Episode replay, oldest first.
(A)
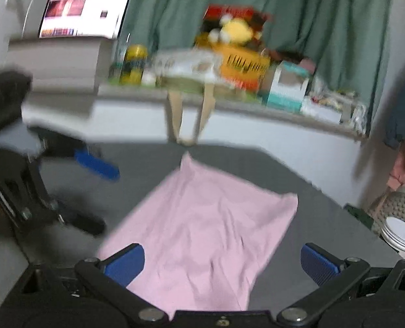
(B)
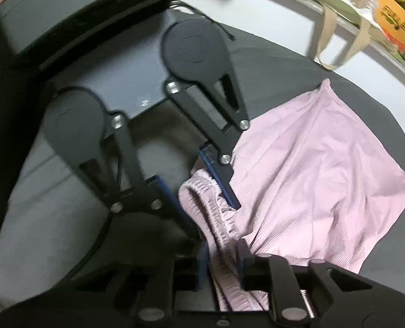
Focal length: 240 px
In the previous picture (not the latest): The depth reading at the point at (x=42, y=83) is 505mm.
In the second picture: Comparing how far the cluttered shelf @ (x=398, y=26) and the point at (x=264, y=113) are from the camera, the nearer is the point at (x=264, y=113).
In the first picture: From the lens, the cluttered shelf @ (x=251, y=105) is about 816mm away.
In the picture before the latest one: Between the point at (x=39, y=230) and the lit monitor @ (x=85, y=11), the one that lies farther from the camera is the lit monitor @ (x=85, y=11).
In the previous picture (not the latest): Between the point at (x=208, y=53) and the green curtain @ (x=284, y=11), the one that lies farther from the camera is the green curtain @ (x=284, y=11).
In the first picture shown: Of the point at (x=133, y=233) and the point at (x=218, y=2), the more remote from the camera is the point at (x=218, y=2).
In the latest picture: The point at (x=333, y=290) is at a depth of 60mm.
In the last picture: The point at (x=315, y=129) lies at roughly 340mm from the camera.
